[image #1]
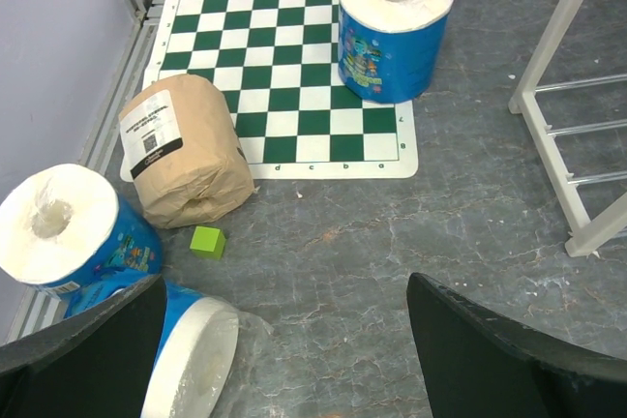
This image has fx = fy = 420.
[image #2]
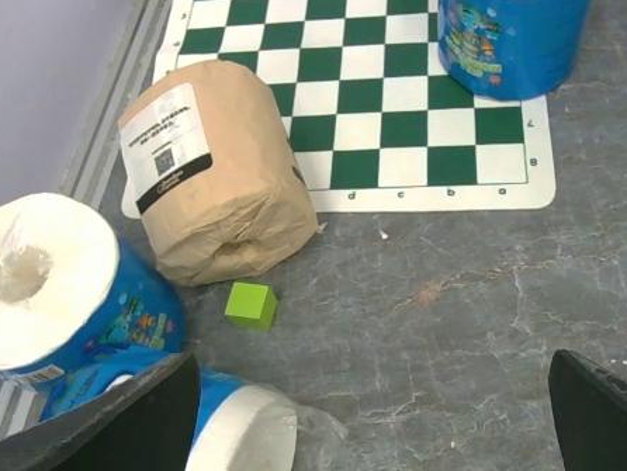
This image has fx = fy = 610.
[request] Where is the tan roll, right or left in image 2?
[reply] left
